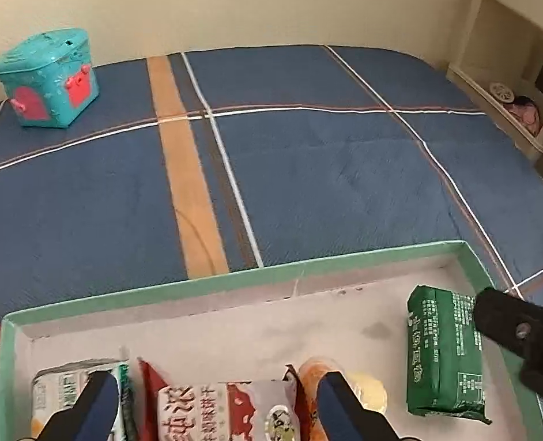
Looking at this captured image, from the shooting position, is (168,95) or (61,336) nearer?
(61,336)

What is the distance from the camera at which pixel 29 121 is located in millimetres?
292

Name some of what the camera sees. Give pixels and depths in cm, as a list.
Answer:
- shallow tray [297, 273]: 19.3 cm
- small orange-wrapped snack [312, 370]: 15.4 cm
- pale round cake [370, 389]: 14.8 cm
- dark green packet [445, 357]: 16.5 cm
- teal box [46, 77]: 25.2 cm
- blue plaid cover [332, 167]: 28.7 cm

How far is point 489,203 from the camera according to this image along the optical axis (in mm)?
298

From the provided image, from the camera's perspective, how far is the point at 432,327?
17.6 centimetres

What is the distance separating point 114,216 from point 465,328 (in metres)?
0.238

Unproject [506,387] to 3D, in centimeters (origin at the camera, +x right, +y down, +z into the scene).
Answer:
(15.9, 9.6, 17.5)

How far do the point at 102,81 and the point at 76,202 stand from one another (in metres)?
0.201

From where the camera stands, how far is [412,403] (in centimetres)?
16.1

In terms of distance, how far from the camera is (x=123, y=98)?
1.090ft

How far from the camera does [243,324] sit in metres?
0.191

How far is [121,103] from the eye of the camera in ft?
1.068

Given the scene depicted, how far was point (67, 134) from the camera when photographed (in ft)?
0.945

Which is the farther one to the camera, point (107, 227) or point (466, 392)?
point (107, 227)

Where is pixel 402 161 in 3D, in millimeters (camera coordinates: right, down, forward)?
(120, -57, 308)

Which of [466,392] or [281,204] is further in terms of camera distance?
[281,204]

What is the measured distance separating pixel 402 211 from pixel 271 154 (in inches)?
4.48

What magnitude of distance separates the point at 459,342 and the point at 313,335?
0.086 m
